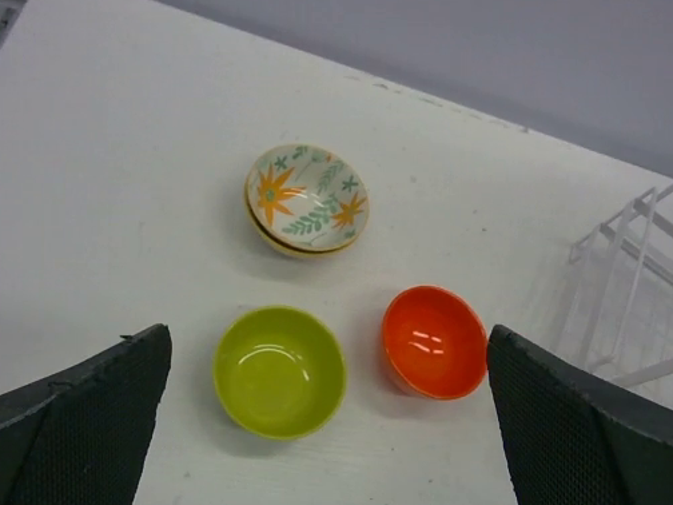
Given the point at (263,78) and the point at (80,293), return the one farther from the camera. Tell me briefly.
My answer is the point at (263,78).
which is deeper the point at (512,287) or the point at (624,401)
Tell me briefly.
Looks like the point at (512,287).
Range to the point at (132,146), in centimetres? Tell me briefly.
The camera is 54.2 cm from the point at (132,146).
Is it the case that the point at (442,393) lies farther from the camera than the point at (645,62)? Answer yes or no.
No.
